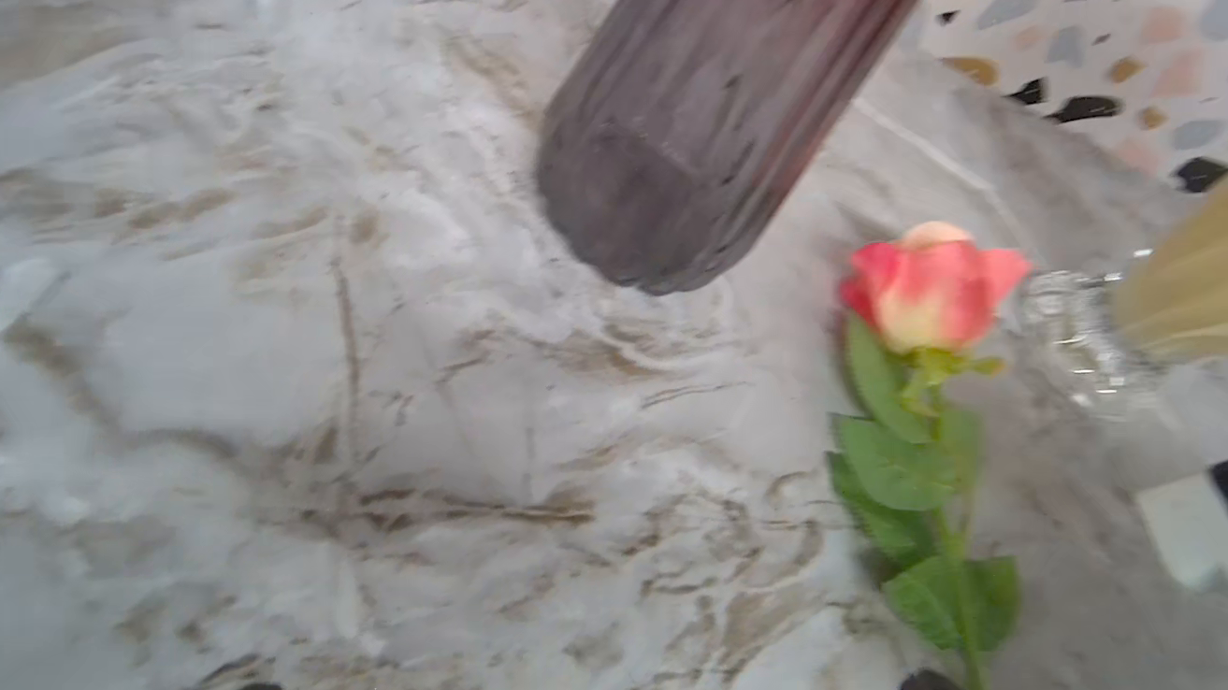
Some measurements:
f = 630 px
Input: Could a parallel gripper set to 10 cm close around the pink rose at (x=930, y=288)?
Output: Yes
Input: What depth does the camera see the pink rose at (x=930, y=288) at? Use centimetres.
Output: 27.7 cm
